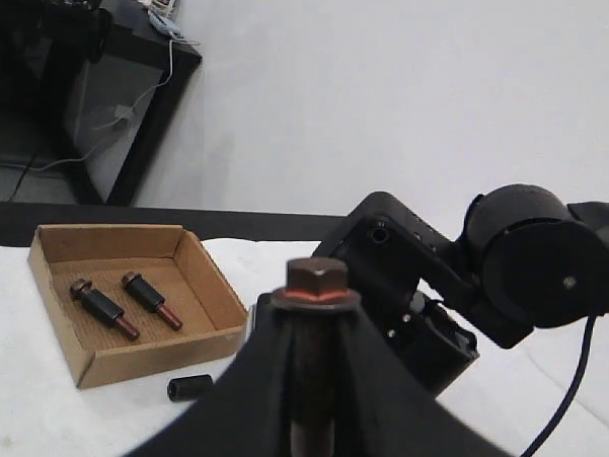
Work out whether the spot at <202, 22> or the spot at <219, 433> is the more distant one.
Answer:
The spot at <202, 22>.
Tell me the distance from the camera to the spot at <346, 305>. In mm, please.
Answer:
~108 millimeters.
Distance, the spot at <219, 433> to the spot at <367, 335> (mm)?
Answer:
~40 millimeters.
